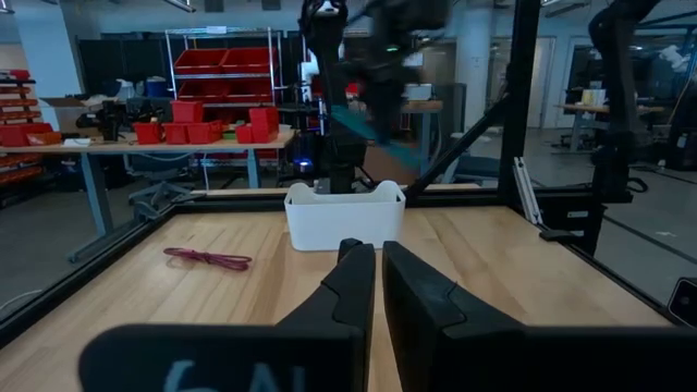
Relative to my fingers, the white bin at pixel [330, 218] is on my left.
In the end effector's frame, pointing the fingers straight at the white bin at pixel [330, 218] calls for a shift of 4 centimetres to the left and 16 centimetres down.
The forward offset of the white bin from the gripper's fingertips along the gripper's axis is 41 centimetres.
